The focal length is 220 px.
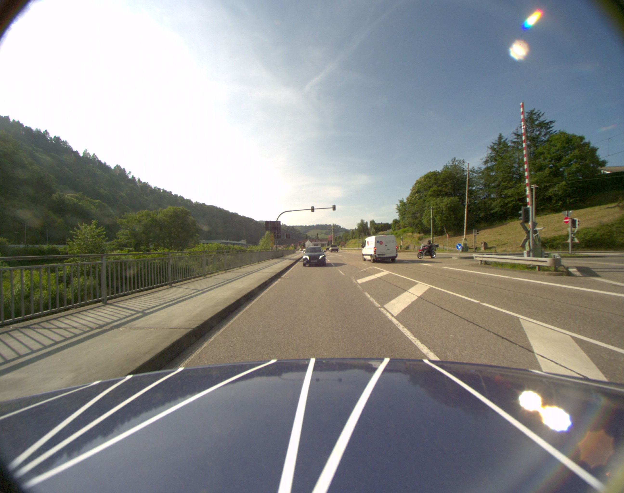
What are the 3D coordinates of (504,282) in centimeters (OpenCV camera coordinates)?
(720, 124, 823)

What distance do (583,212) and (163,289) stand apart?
51.8 m

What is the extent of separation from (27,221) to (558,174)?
151231mm

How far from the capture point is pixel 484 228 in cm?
4328

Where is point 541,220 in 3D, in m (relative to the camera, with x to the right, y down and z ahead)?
(36.83, -4.59, 35.40)

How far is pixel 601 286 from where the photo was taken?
687 cm

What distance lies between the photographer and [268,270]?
572 inches

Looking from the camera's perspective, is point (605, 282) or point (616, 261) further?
point (616, 261)

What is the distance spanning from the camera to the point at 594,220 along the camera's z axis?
2837 centimetres

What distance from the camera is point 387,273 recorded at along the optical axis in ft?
38.3

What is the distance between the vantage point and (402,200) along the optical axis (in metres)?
64.3

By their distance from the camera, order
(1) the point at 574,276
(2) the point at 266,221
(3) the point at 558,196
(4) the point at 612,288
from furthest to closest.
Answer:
(3) the point at 558,196
(2) the point at 266,221
(1) the point at 574,276
(4) the point at 612,288

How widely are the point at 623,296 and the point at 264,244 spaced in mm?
28273

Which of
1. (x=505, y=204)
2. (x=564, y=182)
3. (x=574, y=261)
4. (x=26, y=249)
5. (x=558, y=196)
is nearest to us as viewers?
(x=574, y=261)

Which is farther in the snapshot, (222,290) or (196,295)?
(222,290)

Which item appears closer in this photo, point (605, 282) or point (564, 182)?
point (605, 282)

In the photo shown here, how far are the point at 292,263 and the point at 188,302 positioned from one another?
1422cm

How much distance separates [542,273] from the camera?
29.0ft

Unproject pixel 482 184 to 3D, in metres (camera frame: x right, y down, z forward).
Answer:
(37.15, -14.18, 48.14)

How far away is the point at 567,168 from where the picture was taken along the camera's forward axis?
36979 millimetres

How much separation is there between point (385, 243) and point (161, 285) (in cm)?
1408

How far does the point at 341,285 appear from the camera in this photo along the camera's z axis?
8730 millimetres

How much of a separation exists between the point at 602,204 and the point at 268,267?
55699 millimetres
